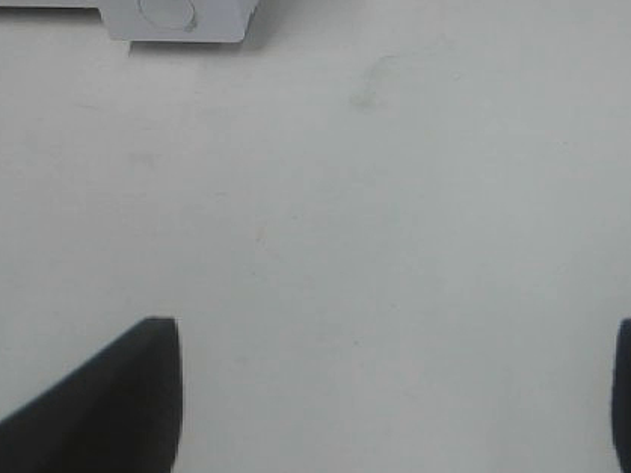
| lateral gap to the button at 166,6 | Left 14.4cm. |
